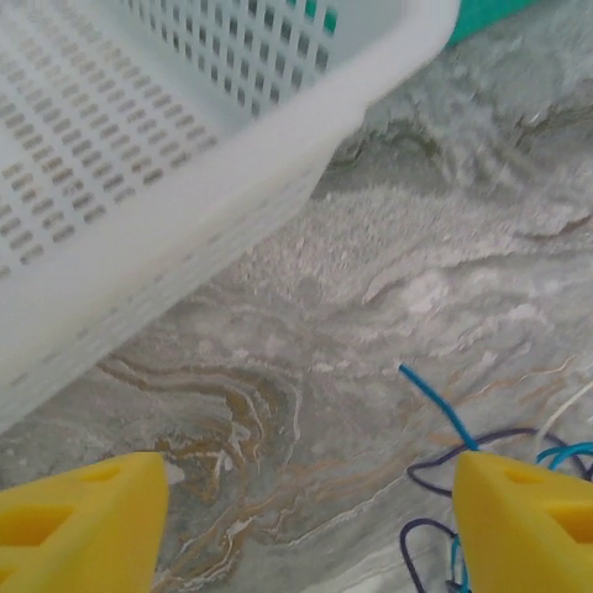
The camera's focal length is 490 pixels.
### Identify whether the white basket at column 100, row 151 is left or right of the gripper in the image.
I'm going with left.

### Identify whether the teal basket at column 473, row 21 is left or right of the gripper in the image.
I'm going with right.

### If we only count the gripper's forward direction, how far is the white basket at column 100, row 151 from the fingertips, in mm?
172 mm from the fingertips.

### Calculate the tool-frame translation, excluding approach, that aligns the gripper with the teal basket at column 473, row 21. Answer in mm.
Move the gripper 89 mm right and 95 mm up.

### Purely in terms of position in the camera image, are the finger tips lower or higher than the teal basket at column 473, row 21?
In the camera image, the finger tips appear lower than the teal basket at column 473, row 21.

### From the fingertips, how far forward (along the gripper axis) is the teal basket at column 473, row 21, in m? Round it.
Around 0.23 m forward.

